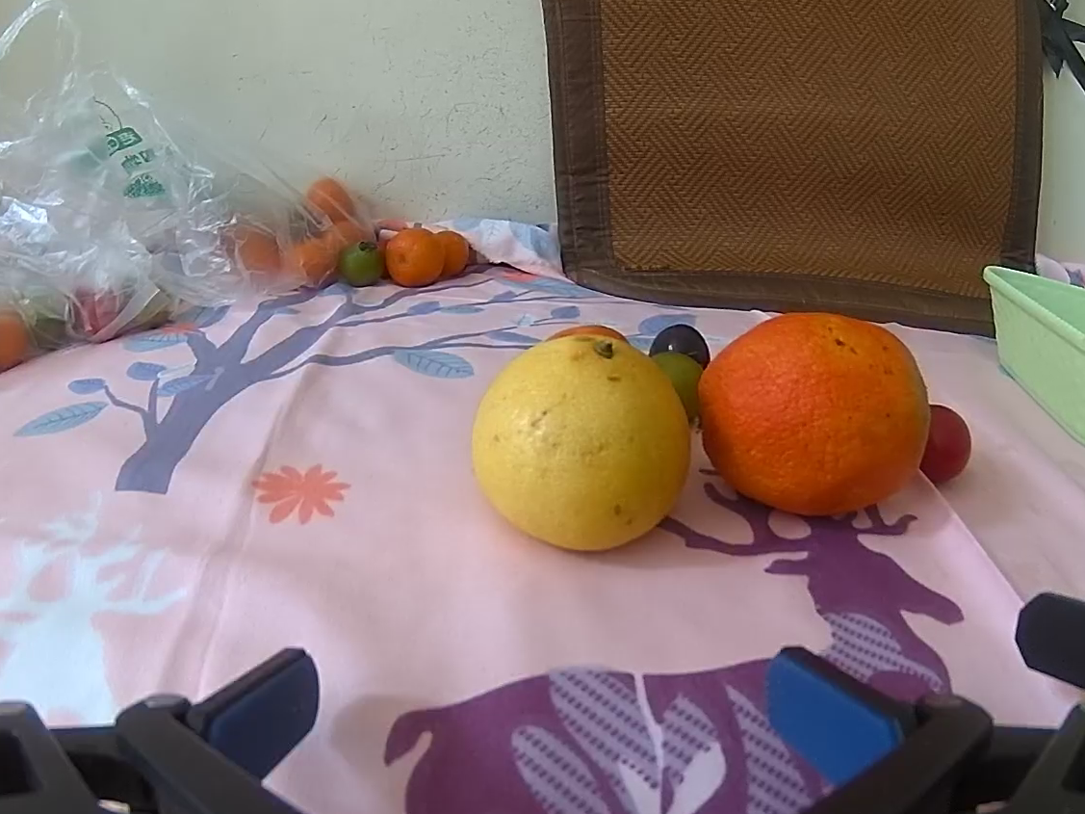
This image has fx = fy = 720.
Prompt: Would the big orange at pixel <814, 410> be cut away before the middle if you cropped the photo bit by bit from its right side?
Response: yes

Prompt: After a vertical flip (top swapped with bottom), which half of the image would the part of the pink cloth at pixel <114, 523> be in, left or right?
Response: left

